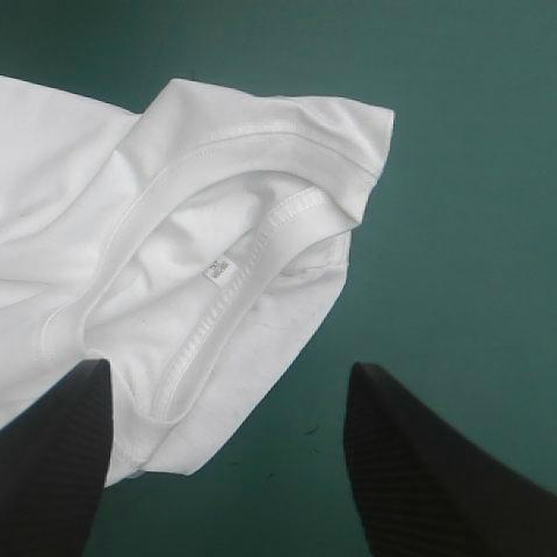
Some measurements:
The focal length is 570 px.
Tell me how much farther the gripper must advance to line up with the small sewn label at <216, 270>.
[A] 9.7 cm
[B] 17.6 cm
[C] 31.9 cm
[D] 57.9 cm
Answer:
[B]
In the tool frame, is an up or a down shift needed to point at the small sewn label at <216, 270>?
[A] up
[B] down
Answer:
[B]
